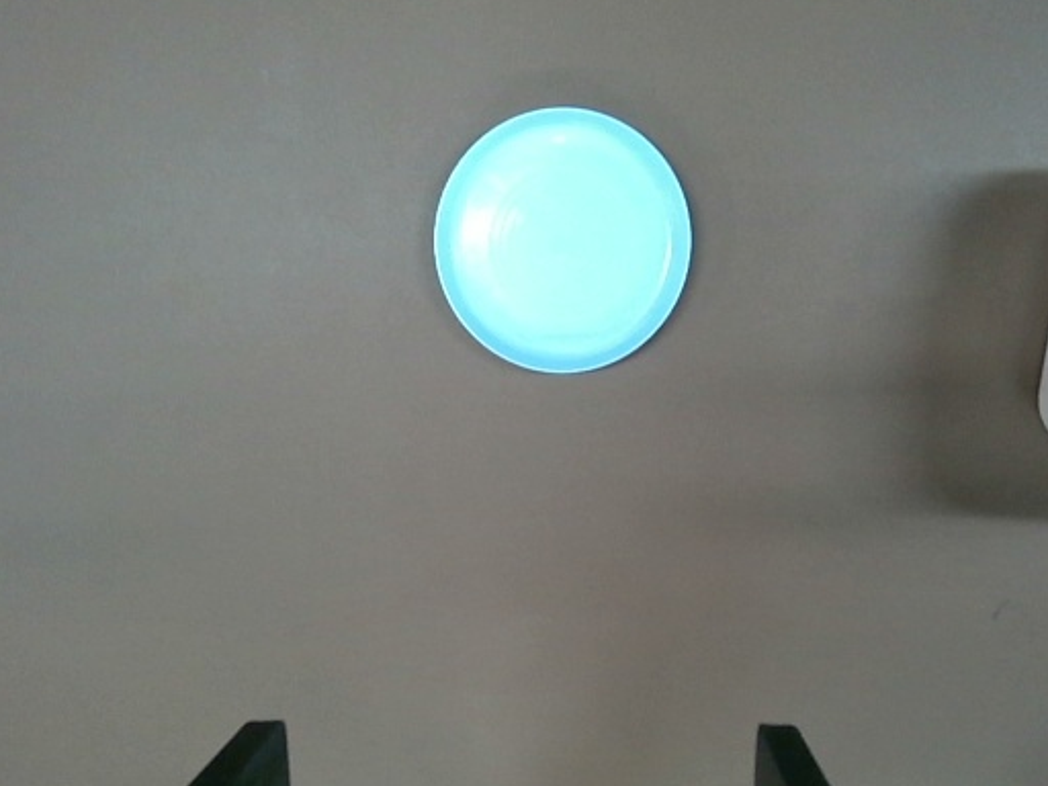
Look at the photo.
Width of the blue plate please. Measure in inches. -> Around 7.3 inches, I'd say.
How far does the camera sit from the blue plate in inches? -> About 22.9 inches from the camera.
